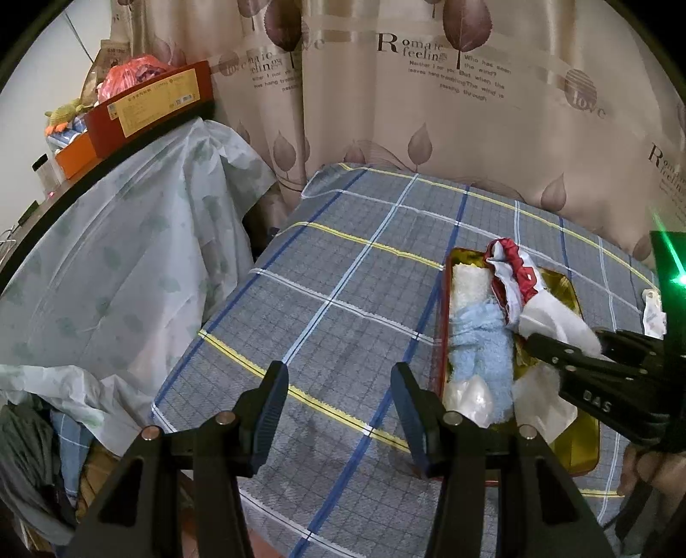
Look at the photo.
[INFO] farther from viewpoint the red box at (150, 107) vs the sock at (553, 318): the red box
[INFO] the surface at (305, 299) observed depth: 30 centimetres
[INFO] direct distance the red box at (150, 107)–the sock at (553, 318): 77 centimetres
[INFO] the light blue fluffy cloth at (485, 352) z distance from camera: 20 centimetres
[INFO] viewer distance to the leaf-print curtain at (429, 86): 33 centimetres
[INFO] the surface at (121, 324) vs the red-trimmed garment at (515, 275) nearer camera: the red-trimmed garment at (515, 275)
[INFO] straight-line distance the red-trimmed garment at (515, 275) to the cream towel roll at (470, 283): 5 centimetres
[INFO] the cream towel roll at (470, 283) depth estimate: 24 centimetres
